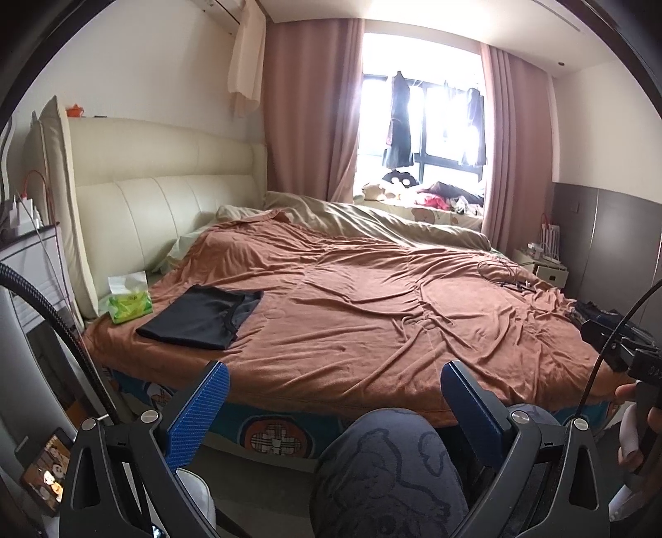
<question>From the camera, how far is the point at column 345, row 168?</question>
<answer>It's about 169.6 cm away.</answer>
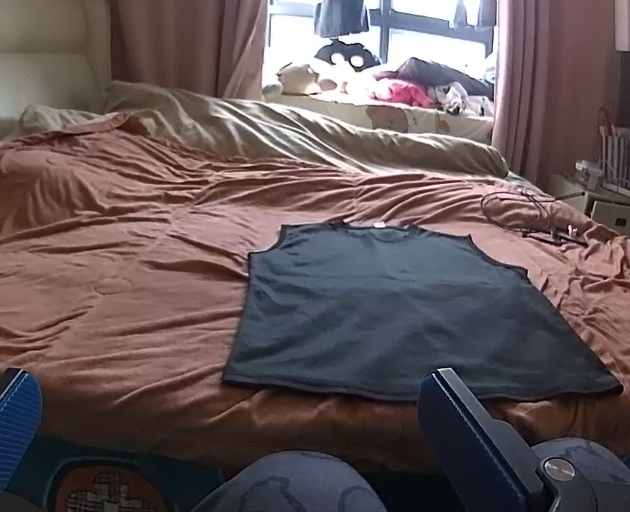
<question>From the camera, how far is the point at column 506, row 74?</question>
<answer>It's about 173.0 cm away.</answer>
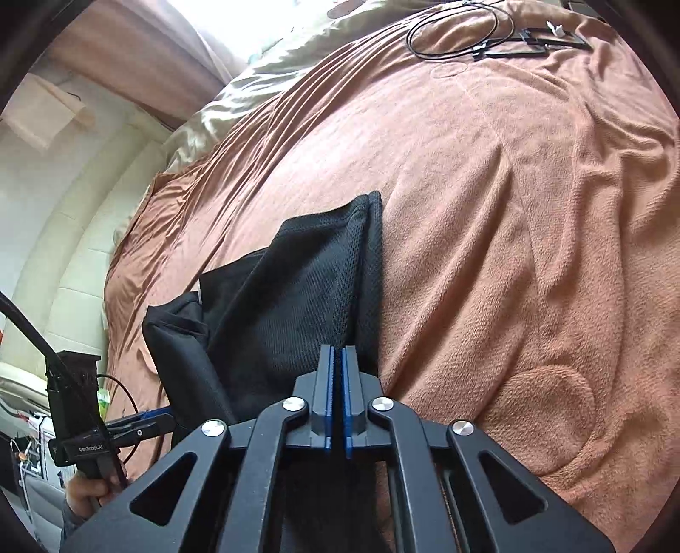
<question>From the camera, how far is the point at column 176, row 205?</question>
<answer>It's about 80.1 cm away.</answer>
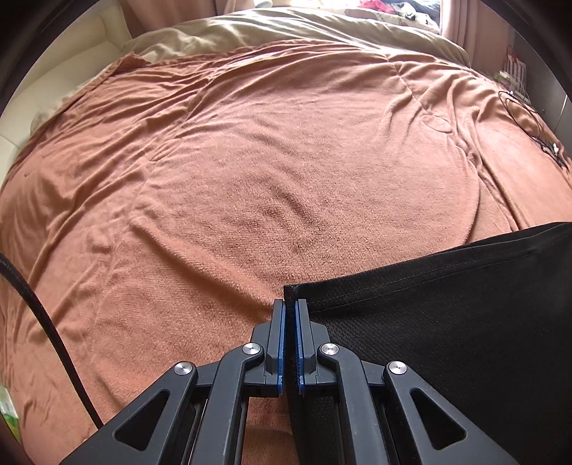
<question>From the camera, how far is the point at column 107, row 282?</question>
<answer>It's about 14.6 cm away.</answer>
